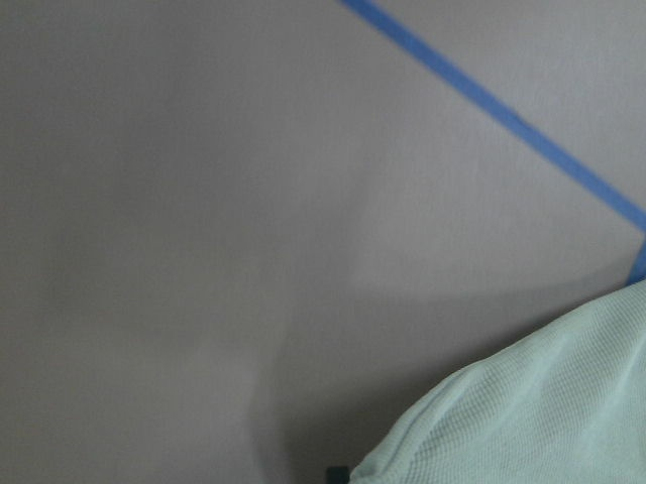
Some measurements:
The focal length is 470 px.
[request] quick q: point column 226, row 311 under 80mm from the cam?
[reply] no
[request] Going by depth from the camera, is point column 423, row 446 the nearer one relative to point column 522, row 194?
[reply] yes
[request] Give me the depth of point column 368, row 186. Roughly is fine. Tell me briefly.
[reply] The camera is 222mm from point column 368, row 186.
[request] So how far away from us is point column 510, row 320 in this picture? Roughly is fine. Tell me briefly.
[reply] The depth is 234mm.
